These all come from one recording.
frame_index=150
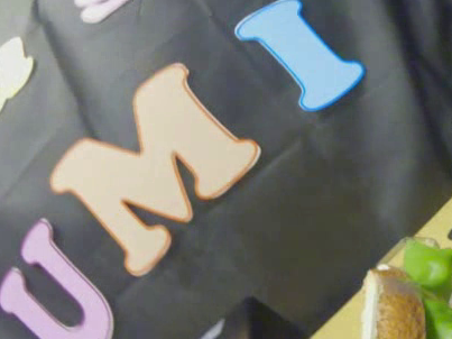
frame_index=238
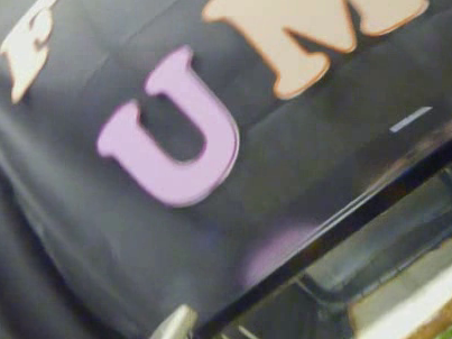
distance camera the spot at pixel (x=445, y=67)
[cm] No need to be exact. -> 60 cm
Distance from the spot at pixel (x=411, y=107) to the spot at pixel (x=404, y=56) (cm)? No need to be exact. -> 12 cm
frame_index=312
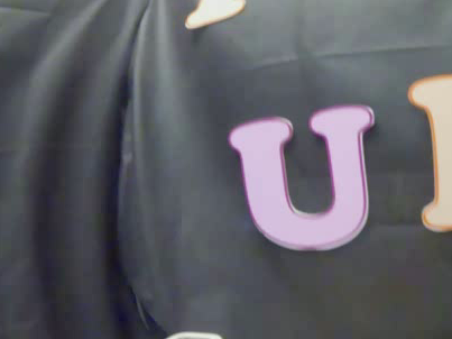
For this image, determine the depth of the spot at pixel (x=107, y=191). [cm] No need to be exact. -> 96 cm
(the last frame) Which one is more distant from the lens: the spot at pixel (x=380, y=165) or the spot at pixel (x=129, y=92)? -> the spot at pixel (x=129, y=92)
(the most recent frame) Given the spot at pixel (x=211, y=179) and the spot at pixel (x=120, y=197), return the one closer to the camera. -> the spot at pixel (x=211, y=179)
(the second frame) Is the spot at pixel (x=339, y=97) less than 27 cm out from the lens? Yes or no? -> no
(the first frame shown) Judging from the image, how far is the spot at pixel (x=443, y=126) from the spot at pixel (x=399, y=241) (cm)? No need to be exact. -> 32 cm
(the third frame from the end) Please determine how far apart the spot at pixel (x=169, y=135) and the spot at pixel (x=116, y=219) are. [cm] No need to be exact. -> 21 cm
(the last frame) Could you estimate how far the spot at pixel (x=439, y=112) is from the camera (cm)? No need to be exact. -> 56 cm
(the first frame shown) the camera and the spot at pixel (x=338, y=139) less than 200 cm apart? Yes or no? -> yes
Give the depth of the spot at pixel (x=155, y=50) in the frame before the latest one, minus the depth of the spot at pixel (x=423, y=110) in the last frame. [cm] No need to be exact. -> 18 cm
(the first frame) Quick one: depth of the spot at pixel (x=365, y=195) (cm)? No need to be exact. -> 70 cm
